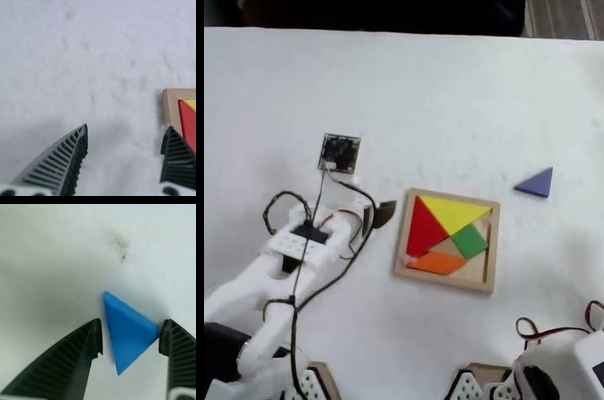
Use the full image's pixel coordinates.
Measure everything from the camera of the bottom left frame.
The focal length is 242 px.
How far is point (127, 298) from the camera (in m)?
0.133
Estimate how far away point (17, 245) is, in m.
0.121
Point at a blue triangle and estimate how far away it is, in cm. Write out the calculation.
Position in the image: (128, 330)
Opposite edges: (109, 333), (157, 325)
Size in the image = √((157 - 109)² + (333 - 325)²) = 49 px
Physical size ≈ 2.7 cm
Depth = focal length × physical size / size in the image = 242 × 2.7 / 49 = 13.3 cm
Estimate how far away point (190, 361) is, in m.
0.096
